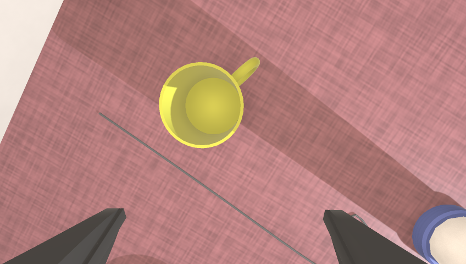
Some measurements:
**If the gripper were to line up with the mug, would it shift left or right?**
left

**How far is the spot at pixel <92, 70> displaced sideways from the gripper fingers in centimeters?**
19.9 to the left

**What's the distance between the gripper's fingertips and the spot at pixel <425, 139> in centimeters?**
33.8

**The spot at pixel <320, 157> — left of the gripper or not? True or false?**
false

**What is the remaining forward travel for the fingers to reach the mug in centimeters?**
22.0

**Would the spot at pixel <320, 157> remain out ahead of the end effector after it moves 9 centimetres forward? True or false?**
true

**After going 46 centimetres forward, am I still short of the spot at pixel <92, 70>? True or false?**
false

